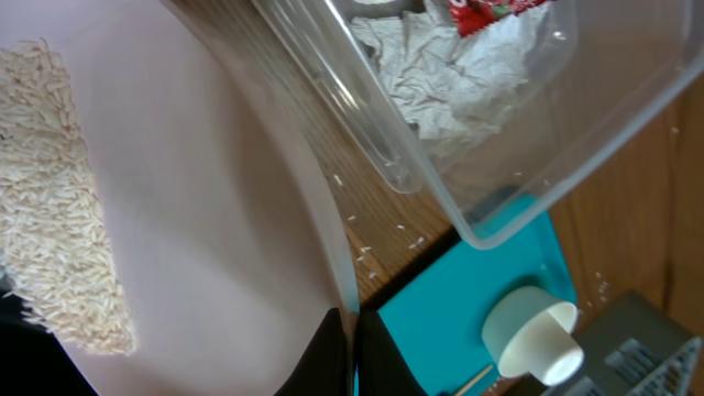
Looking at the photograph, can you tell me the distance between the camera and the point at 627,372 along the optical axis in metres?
0.538

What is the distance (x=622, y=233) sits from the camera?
0.495 m

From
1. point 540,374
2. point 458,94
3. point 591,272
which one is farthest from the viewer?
point 591,272

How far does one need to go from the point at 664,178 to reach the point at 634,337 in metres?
0.263

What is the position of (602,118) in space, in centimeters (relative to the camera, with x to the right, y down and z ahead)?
(15.1, -4.9, 21.4)

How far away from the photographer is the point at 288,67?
8.33 inches

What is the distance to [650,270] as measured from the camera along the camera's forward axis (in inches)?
23.52

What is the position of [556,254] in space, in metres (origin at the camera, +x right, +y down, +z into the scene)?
(0.240, 0.066, 0.419)

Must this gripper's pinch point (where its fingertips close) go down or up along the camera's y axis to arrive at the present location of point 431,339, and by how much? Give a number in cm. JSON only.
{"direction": "down", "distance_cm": 12.8}

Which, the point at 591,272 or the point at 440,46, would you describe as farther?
the point at 591,272

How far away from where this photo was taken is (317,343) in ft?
0.235

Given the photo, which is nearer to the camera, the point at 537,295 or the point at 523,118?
the point at 523,118

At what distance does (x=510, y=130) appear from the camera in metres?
0.309

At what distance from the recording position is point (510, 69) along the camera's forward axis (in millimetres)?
254

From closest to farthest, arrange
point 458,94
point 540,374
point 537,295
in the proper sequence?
point 458,94, point 540,374, point 537,295

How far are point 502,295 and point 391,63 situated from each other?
1.100 ft

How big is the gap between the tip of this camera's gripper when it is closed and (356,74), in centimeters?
17.2

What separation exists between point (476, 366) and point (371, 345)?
0.503 m

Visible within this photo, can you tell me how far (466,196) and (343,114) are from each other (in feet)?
0.496

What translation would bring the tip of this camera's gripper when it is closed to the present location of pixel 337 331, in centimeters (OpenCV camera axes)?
(-0.3, -0.5, -1.7)

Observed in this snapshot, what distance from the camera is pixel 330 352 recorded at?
69 millimetres

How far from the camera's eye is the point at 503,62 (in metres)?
0.247

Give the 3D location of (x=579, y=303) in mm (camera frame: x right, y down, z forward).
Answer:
(347, 160, 544)

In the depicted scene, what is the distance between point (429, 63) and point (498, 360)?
13.82 inches

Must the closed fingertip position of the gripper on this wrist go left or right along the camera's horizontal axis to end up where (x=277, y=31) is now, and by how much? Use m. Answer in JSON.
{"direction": "left", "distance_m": 0.041}

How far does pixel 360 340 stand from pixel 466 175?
10.40 inches

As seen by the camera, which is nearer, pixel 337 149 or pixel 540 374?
pixel 337 149
